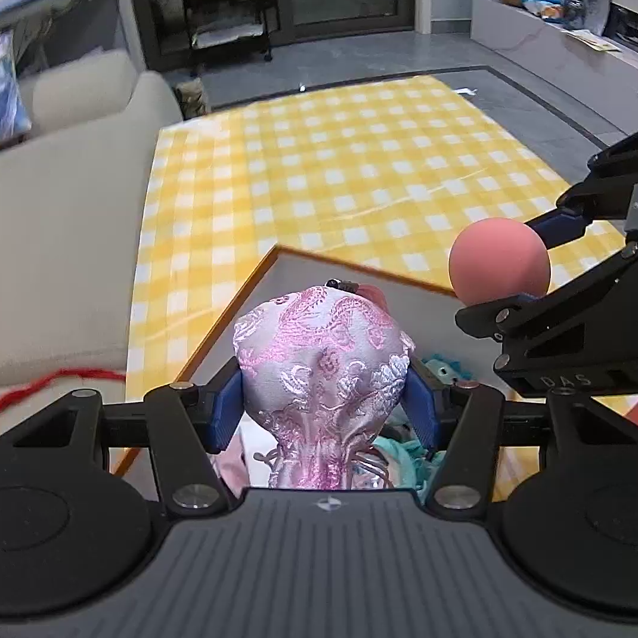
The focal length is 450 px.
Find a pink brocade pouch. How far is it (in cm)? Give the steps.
Location: (324, 370)
Opposite edges: (243, 387), (404, 384)
Span in the image = sqrt((404 - 243)**2 + (387 - 384)**2) = 161 px
Actual span ~ 4.6 cm
Depth = focal length * actual span / span in the image = 450 * 4.6 / 161 = 12.9 cm
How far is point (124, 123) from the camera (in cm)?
84.0
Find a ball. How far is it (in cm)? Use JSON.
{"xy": [500, 258], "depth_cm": 18.5}
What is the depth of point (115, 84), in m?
0.949
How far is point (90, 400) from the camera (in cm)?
8.4
